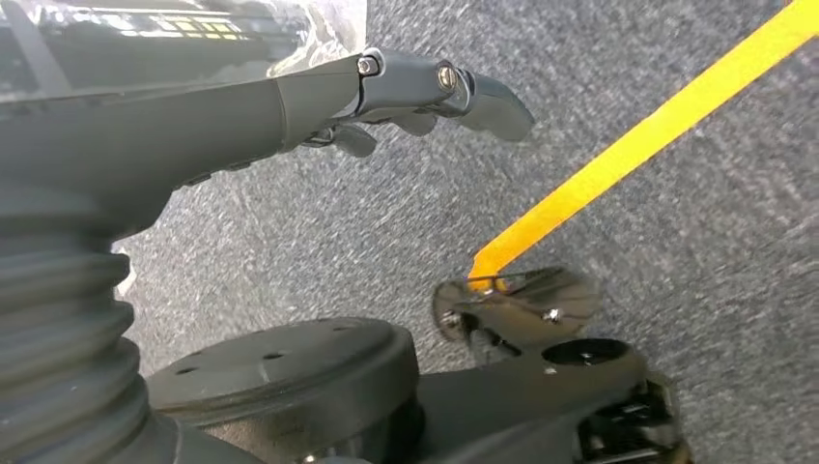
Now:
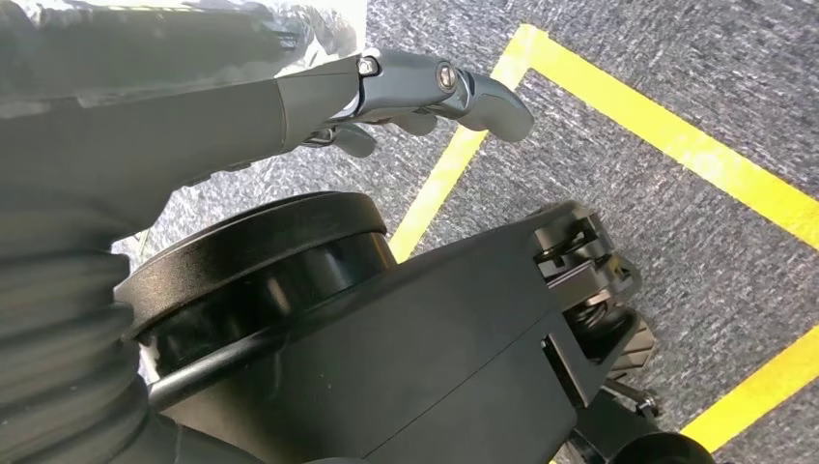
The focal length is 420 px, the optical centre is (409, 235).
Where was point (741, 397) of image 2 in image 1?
out of view
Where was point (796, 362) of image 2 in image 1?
out of view
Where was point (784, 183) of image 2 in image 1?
out of view
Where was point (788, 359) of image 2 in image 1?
out of view
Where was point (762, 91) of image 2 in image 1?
out of view
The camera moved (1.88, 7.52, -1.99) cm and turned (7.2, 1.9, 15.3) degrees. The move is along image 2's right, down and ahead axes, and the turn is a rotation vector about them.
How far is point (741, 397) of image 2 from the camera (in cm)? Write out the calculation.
Same point in image 1: out of view, so can't triangulate
Estimated depth ~ 40.4 cm
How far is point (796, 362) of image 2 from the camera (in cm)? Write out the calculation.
Same point in image 1: out of view, so can't triangulate
Estimated depth ~ 38.2 cm
